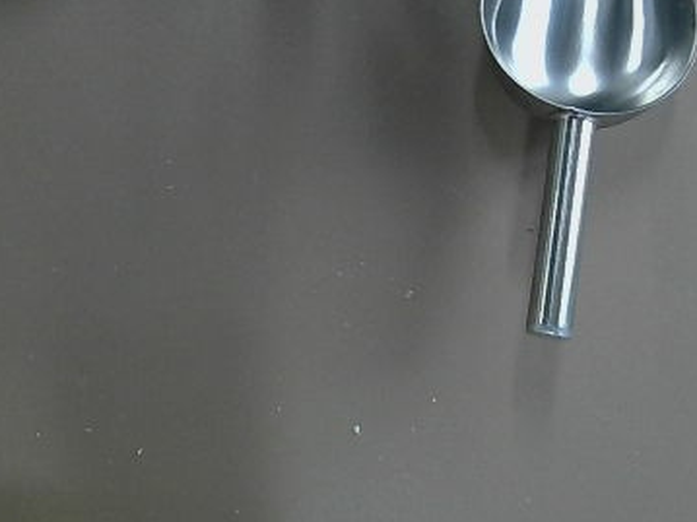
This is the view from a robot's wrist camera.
3D distance between the metal scoop seen at column 589, row 4 and point column 560, row 86 ... 4 cm
point column 676, row 132 distance from lens ... 42 cm
the metal scoop seen at column 589, row 4 z-depth ... 40 cm
point column 212, row 105 distance to camera ... 42 cm
d(point column 569, row 65, point column 377, row 517) ... 22 cm
measured depth of point column 560, row 86 ... 39 cm
